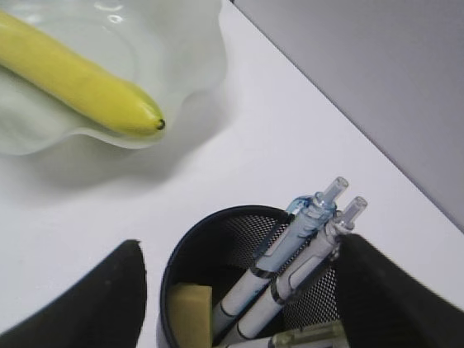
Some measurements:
Q: Relative to the gripper, where exactly is the yellowish eraser at x=190, y=316: left/right, above/below, ahead/behind, in inches? Just the number. Positive means right and down and forward.
A: [-0.9, 2.4, 1.8]
